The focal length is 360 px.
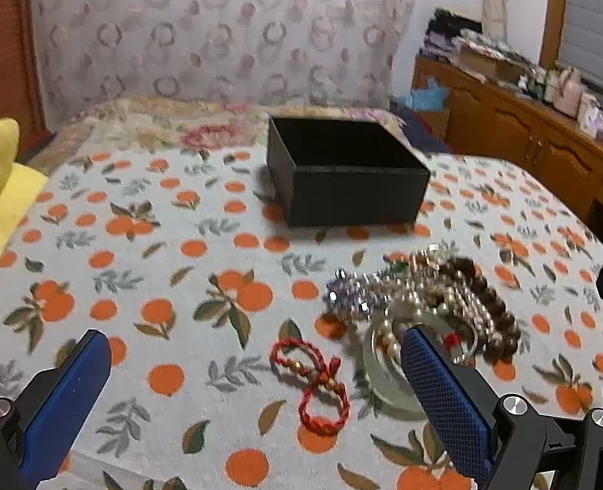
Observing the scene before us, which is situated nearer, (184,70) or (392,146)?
(392,146)

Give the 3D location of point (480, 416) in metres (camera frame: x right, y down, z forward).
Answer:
(0.043, 0.040, 0.070)

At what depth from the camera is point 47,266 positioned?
0.756 ft

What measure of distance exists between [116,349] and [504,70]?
6.641 ft

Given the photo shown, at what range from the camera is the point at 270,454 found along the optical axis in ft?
0.52

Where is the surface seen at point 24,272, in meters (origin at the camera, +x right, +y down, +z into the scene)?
(-0.214, 0.024, 0.220)

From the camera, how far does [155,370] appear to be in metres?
0.19

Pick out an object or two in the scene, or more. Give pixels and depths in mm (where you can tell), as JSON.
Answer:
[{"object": "open black box", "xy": [346, 177], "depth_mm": 285}, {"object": "wooden sideboard", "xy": [551, 147], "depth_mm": 1256}, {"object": "red cord bracelet", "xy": [310, 379]}]

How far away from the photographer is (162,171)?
365 mm

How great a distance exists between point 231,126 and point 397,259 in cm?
108.9

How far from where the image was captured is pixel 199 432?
0.16 m

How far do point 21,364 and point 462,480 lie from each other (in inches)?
10.47

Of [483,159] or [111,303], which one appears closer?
[111,303]

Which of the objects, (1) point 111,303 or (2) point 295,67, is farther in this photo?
(2) point 295,67

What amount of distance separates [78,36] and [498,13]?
2.53 m

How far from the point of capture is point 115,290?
226mm

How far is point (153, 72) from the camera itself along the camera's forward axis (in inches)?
71.26

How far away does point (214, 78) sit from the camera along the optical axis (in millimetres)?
1935
